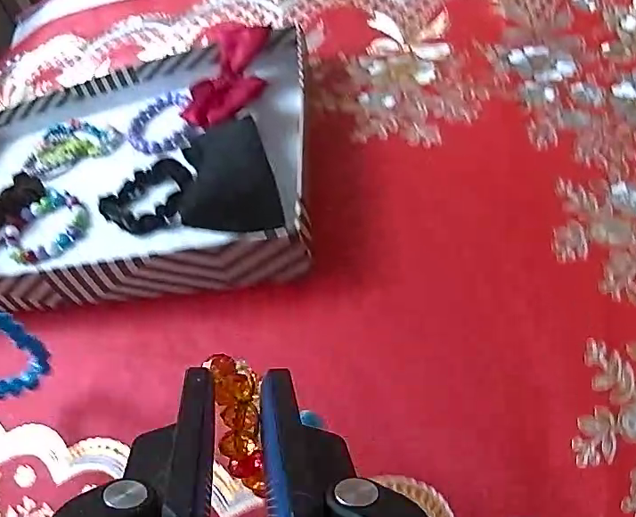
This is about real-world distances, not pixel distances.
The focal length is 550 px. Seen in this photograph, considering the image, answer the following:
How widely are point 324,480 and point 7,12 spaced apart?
0.968 meters

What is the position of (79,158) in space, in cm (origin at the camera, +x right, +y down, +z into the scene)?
(-19.3, -8.3, 41.4)

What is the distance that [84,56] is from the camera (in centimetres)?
50.8

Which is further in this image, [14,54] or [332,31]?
[14,54]

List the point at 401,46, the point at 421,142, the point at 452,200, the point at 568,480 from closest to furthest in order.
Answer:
the point at 568,480 < the point at 452,200 < the point at 421,142 < the point at 401,46

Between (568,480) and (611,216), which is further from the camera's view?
(611,216)

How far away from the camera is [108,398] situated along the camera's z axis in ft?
0.851

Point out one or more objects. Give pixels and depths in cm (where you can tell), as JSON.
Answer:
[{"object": "red floral gold-patterned tablecloth", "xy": [531, 239], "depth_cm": 26.8}, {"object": "amber strand", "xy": [234, 417]}]

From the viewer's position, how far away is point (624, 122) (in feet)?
1.005

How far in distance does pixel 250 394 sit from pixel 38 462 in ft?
0.602

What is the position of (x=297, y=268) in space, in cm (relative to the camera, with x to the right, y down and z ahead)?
(-1.0, 0.5, 27.5)

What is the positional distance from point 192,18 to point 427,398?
41.3 cm

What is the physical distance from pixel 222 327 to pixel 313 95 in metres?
0.201

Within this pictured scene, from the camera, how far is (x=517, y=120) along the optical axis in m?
0.329

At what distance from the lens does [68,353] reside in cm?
28.3

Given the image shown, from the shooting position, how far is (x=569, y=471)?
191mm

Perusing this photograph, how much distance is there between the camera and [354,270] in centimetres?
28.0

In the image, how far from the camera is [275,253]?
265mm
